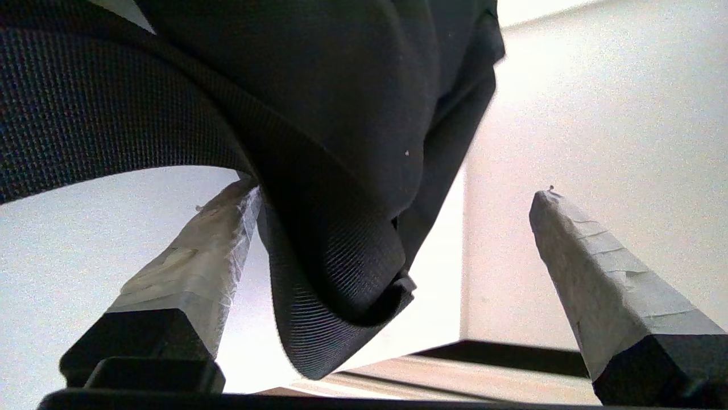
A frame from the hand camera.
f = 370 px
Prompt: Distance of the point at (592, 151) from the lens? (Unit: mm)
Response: 487 mm.

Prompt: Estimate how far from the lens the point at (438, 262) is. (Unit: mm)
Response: 464 mm.

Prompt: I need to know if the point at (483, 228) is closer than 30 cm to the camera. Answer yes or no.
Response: No.

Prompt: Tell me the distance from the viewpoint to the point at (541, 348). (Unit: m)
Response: 0.456 m.

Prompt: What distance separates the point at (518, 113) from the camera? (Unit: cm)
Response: 55.3 cm.

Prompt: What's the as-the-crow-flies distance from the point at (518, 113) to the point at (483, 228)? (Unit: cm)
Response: 18.4 cm.

